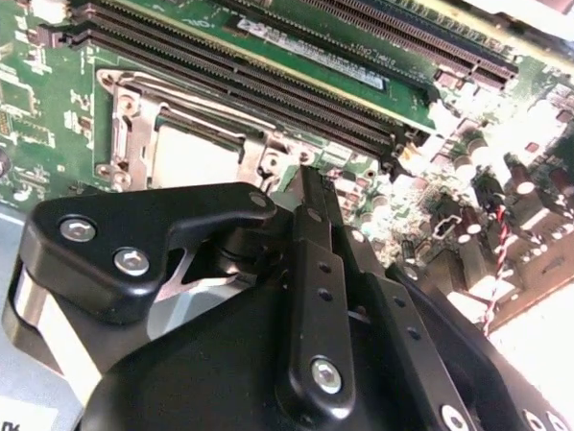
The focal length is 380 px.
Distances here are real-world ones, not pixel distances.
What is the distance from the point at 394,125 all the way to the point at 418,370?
0.11m

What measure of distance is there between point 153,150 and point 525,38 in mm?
155

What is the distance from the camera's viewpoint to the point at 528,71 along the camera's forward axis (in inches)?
5.49

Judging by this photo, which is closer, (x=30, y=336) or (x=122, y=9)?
(x=30, y=336)

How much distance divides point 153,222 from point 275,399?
0.149 ft

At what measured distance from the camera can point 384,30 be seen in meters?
0.13

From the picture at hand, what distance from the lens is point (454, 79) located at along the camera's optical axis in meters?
0.14

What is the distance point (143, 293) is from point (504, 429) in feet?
0.26

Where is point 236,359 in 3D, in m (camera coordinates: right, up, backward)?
(-0.009, -0.025, -0.066)

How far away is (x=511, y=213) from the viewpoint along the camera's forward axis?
0.18m

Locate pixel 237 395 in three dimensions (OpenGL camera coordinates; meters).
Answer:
(-0.008, -0.029, -0.061)

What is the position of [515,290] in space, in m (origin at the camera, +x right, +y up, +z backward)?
(0.106, -0.035, -0.177)

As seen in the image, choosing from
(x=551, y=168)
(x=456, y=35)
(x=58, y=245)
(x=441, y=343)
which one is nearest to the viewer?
(x=58, y=245)

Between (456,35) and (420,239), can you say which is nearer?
(456,35)

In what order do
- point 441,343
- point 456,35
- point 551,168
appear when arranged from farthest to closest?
1. point 551,168
2. point 456,35
3. point 441,343

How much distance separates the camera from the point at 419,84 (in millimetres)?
144

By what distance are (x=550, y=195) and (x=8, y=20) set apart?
24.4cm

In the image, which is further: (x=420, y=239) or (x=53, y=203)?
(x=420, y=239)

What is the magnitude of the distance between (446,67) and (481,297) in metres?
0.11

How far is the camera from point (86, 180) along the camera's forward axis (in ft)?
0.69

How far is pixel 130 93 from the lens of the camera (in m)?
0.16

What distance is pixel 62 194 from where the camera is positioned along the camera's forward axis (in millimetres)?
222

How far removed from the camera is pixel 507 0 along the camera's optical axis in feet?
0.22
